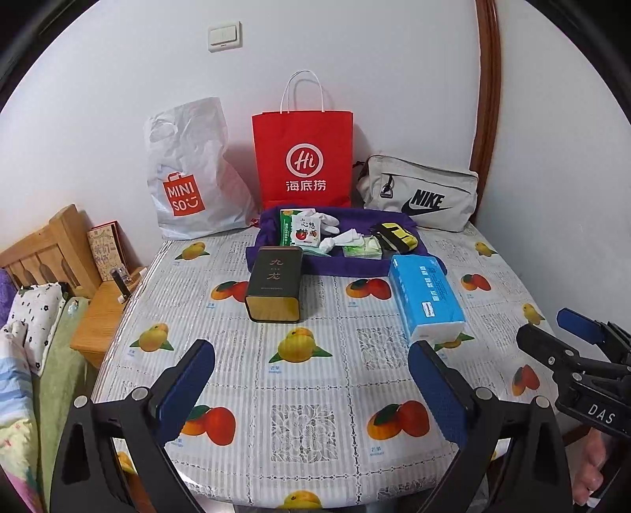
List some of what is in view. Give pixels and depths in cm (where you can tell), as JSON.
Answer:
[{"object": "bed", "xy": [36, 316]}, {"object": "white Miniso bag", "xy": [189, 178], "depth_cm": 42.6}, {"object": "red paper bag", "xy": [304, 158], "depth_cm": 51.4}, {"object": "white glove", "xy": [325, 221], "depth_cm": 52.0}, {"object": "yellow-black pouch", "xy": [396, 237], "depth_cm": 47.7}, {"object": "purple cloth", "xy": [335, 268], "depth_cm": 44.4}]

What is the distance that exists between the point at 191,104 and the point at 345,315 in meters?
0.483

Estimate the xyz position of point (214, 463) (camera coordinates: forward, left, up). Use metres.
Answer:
(0.205, 0.115, -0.225)

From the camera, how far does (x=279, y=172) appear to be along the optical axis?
0.537 meters

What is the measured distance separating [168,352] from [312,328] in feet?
0.767

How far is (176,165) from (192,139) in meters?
0.064

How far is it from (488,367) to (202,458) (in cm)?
42.9

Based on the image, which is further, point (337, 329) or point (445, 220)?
point (445, 220)

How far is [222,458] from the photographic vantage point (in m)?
0.212

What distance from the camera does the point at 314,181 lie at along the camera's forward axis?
0.553 metres

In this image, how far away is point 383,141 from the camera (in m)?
0.615

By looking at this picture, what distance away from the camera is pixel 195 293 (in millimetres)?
419

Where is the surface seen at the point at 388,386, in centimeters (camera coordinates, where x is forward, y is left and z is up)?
(28.9, -10.3, -15.0)

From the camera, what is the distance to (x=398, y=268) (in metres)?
0.389

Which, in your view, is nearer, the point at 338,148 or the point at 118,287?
the point at 338,148

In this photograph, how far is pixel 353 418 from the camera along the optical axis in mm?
257

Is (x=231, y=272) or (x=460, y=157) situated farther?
(x=460, y=157)

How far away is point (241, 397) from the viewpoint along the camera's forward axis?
0.913ft
